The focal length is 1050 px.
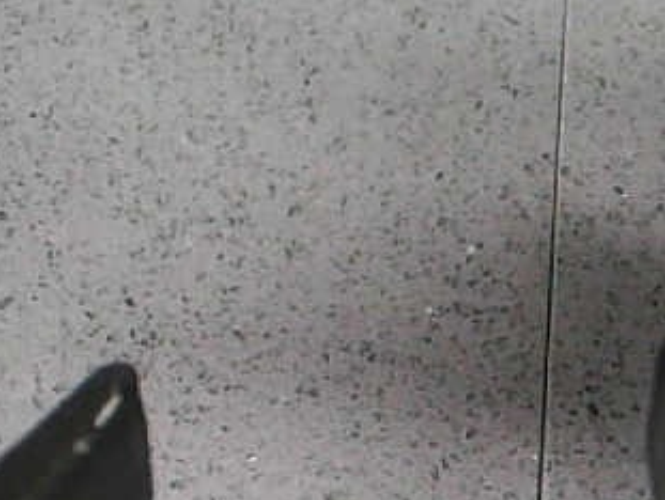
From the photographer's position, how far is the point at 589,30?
1.019ft

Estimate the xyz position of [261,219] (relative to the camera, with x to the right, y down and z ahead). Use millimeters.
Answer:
(-20, -9, 305)

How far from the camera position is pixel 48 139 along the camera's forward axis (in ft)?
1.015

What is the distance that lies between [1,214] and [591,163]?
6.73 inches

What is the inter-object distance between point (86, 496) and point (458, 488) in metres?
0.213

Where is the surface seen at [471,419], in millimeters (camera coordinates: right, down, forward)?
(39, 47, 297)

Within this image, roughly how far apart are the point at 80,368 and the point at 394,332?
0.088 meters

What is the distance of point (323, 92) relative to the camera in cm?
31.0

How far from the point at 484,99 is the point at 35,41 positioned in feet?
0.440

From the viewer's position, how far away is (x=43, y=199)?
1.009ft

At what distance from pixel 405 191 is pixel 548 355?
0.203 ft

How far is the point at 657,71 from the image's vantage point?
1.012ft

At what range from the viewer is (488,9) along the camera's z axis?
1.024 ft

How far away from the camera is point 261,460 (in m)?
0.297

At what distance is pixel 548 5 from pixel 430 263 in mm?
87

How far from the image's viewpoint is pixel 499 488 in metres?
0.295

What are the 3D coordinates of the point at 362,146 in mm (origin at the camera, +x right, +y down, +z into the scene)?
(9, -30, 307)

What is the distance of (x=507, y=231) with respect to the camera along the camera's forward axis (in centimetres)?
30.4
